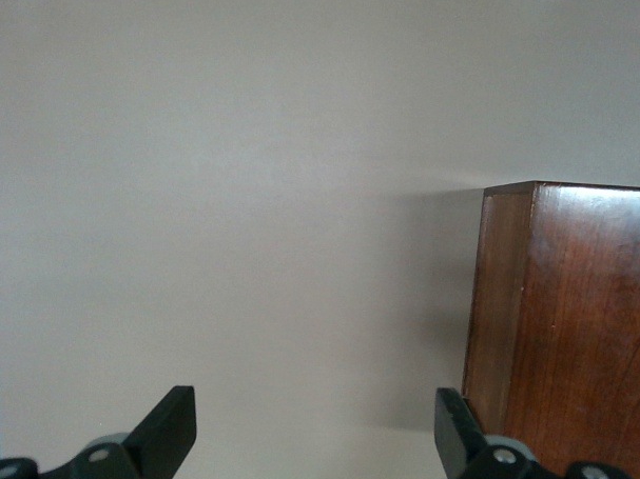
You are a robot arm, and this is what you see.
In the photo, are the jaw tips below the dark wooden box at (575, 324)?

yes

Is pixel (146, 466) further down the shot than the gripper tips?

yes

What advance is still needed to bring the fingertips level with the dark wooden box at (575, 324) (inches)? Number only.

10

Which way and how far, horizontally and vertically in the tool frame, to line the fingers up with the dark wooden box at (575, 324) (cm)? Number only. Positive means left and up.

-26, -4

